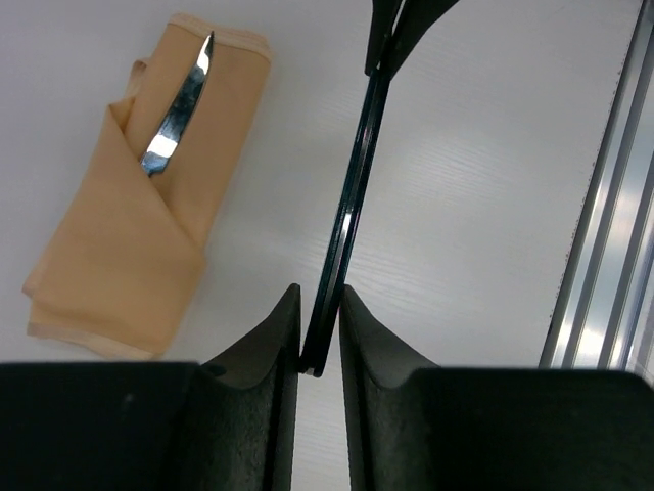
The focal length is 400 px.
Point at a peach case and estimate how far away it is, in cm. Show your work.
Location: (123, 256)
Opposite edges: (82, 346), (229, 28)
Apparent span = √((229 - 82)² + (346 - 28)²) = 350 px
Real span ≈ 24.7 cm
Depth = focal length · real span / apparent span = 400 · 24.7 / 350 = 28.2 cm
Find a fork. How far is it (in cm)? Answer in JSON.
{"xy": [353, 185], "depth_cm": 14.1}
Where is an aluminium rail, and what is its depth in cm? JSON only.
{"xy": [603, 256], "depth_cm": 33.1}
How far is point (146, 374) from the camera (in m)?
0.034
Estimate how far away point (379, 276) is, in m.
0.313
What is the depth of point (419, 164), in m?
0.320
